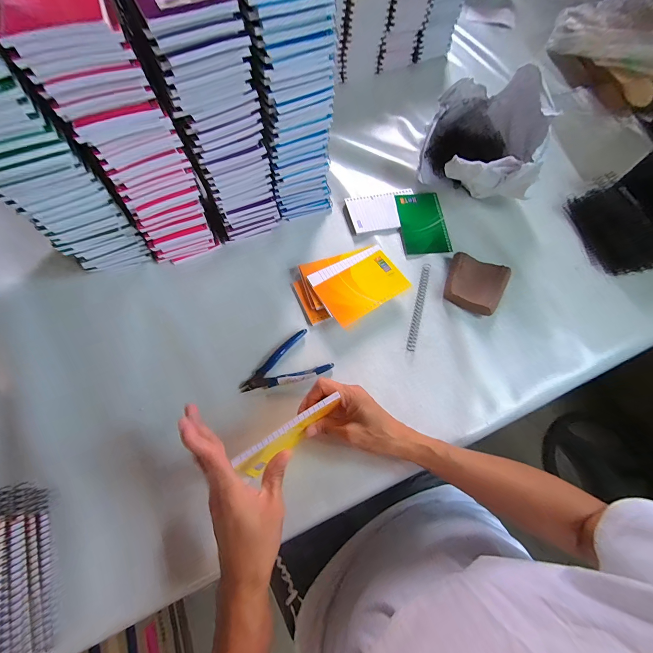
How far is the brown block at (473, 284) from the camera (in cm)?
46.8
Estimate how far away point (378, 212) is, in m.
0.523
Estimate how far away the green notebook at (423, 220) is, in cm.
52.0
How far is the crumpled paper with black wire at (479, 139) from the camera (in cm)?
51.0
